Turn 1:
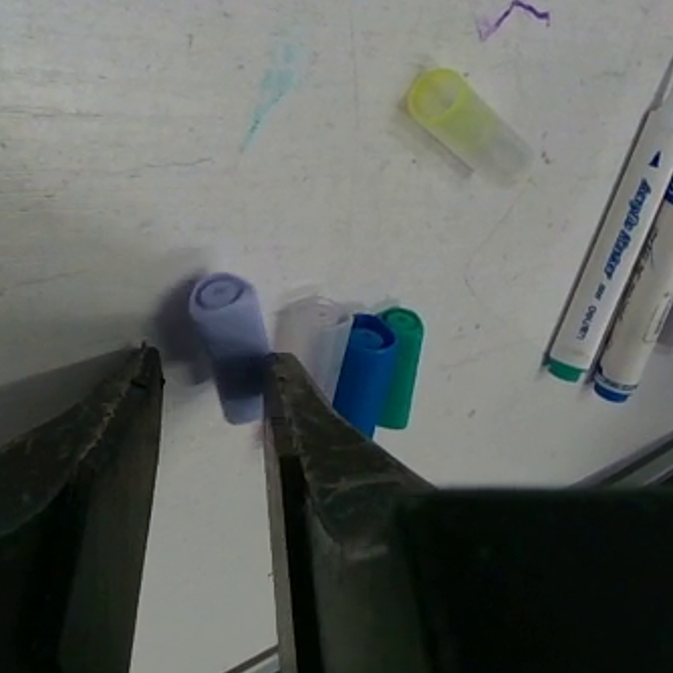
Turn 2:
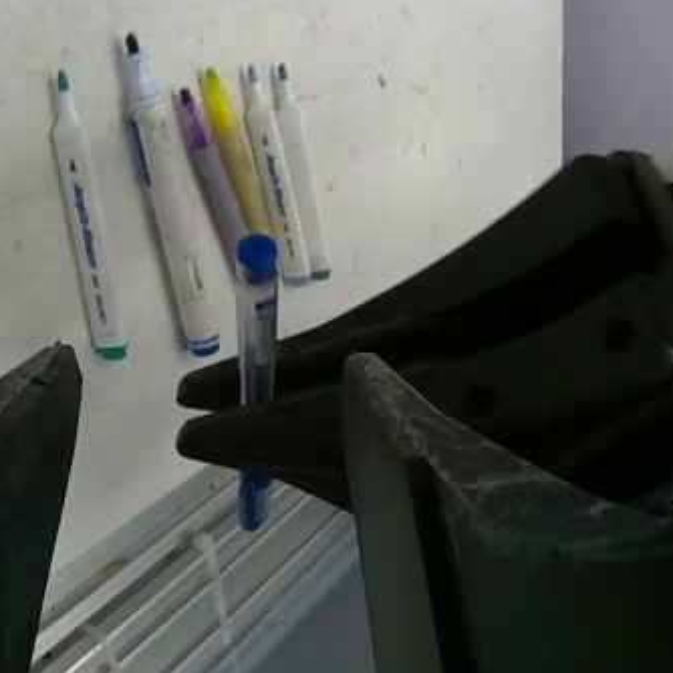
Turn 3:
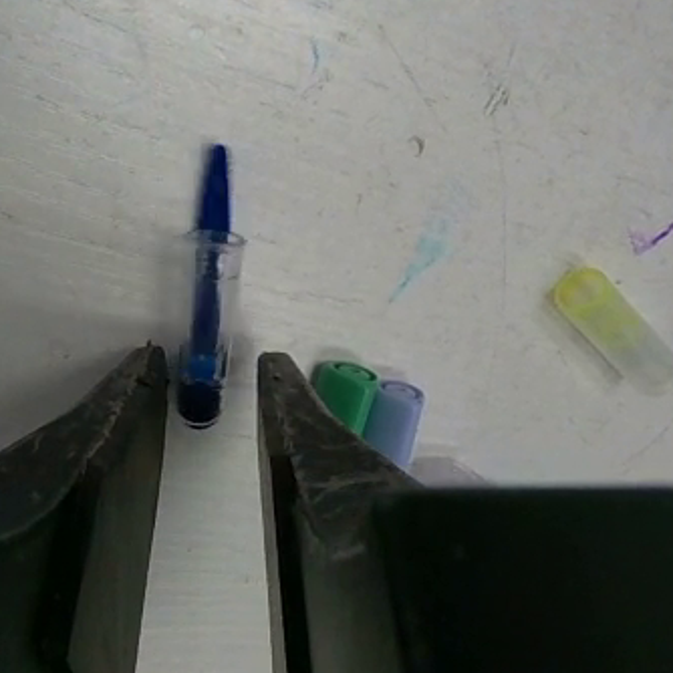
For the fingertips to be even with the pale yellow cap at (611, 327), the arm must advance 1 inch.
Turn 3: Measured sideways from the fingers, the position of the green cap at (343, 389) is 1 inch right.
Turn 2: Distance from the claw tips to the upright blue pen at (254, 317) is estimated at 1 inch.
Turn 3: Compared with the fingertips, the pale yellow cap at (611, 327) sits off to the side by 4 inches right.
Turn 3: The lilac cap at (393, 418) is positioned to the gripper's right.
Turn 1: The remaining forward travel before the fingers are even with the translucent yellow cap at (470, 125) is 2 inches.
